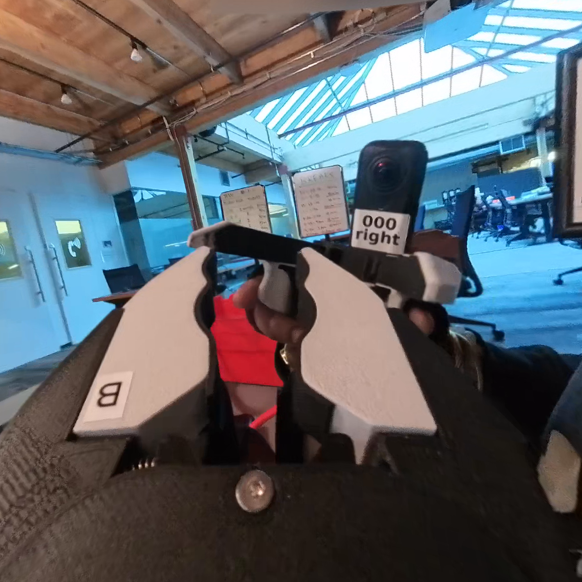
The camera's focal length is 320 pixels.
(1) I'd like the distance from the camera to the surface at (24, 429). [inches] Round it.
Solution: about 2 in
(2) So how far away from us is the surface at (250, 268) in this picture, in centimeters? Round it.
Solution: about 396 cm
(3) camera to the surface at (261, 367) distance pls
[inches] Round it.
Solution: about 17 in
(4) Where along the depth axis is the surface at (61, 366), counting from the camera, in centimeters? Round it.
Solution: about 7 cm
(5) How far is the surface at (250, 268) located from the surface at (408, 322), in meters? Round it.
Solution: about 3.92 m
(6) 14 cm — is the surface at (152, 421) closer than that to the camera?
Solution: yes
